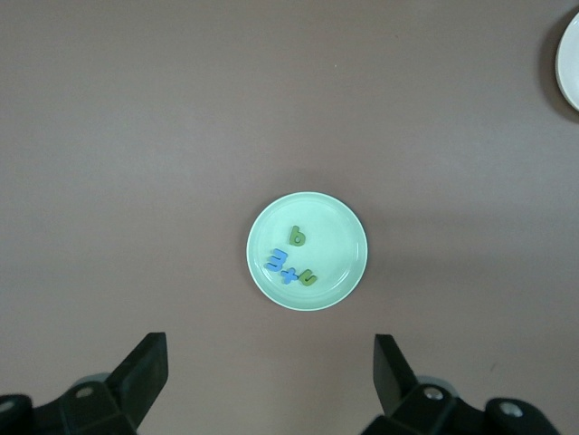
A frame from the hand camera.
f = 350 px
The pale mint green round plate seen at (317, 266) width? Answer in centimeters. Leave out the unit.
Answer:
19.8
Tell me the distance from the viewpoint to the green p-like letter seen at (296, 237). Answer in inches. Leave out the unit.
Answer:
23.5
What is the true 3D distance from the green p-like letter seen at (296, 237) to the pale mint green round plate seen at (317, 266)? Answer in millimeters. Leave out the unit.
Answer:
62
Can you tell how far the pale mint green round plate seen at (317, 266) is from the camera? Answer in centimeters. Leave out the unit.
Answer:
60.5
